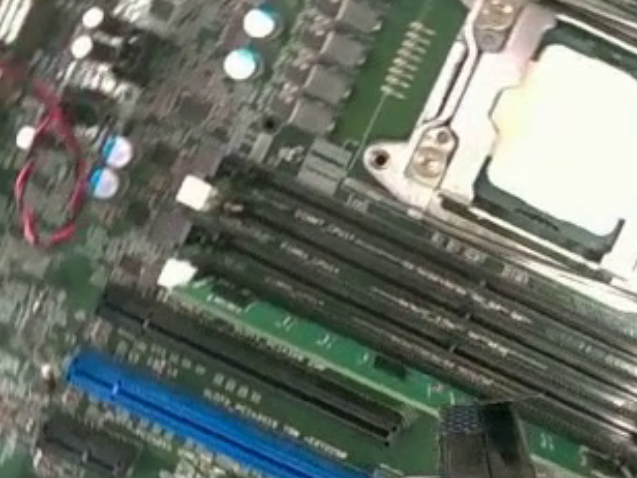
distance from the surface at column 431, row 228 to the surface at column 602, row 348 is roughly 2.3 inches
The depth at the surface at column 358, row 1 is 8.7 inches.
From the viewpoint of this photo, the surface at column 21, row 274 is 9.7 inches away.
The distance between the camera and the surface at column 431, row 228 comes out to 9.0 inches.
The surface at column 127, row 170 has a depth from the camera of 9.4 inches.
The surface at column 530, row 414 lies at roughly 9.0 inches from the camera.
